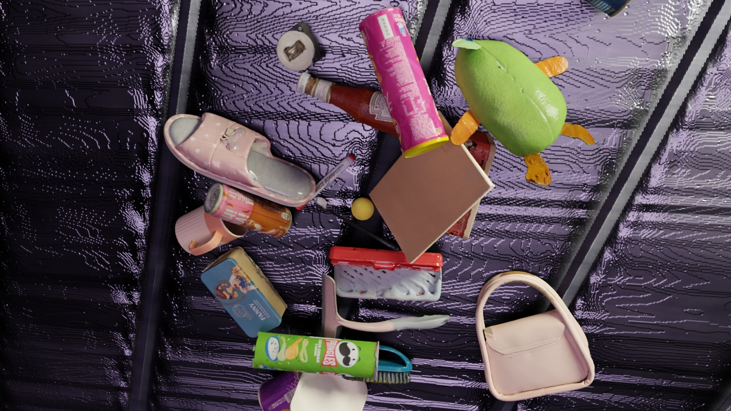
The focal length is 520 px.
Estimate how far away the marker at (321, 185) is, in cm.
93.0
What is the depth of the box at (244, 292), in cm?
102.6
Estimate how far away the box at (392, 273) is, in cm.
94.6
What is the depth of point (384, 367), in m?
1.023
